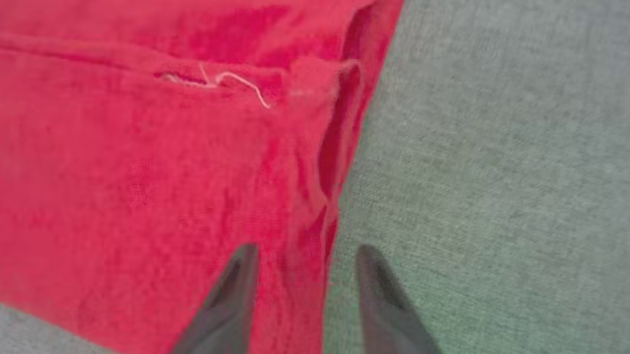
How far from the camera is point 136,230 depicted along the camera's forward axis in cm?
13.7

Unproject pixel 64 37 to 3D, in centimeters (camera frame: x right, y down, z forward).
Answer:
(-10.1, -5.6, 15.8)

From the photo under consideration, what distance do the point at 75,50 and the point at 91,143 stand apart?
0.04 metres

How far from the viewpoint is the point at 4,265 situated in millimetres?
145

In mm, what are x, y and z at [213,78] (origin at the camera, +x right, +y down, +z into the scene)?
(-36, -35, 142)

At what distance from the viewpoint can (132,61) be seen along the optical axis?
0.486 feet

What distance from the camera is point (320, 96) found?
0.13 m

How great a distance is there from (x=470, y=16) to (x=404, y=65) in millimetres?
29

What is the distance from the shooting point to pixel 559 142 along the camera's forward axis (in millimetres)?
126

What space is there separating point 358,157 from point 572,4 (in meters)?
0.09

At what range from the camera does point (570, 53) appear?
0.442 feet

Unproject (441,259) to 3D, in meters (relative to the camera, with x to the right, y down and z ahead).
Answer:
(0.041, 0.026, 0.121)

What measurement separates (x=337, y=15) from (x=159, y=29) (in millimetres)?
68

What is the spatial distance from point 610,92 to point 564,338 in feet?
0.27

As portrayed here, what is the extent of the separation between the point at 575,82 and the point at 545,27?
22mm

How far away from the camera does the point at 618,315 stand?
0.11 metres

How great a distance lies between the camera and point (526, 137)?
0.13m

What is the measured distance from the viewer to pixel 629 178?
0.399ft
